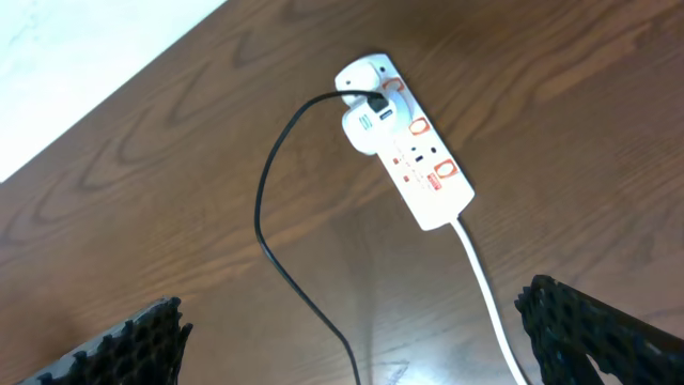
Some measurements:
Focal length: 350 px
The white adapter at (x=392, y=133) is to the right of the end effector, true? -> yes
